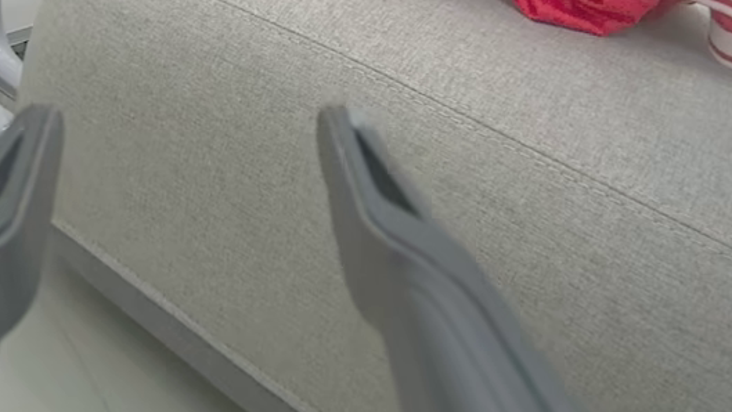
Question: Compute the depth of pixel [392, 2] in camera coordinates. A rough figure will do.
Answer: 38 centimeters

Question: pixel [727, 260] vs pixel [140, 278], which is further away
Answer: Pixel [140, 278]

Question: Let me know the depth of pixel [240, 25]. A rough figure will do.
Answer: 37 centimeters

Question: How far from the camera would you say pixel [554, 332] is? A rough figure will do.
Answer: 34 centimeters

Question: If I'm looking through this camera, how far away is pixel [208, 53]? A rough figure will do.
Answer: 37 centimeters

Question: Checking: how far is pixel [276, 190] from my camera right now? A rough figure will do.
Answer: 38 centimeters

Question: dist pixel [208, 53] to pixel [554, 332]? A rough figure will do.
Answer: 22 centimeters

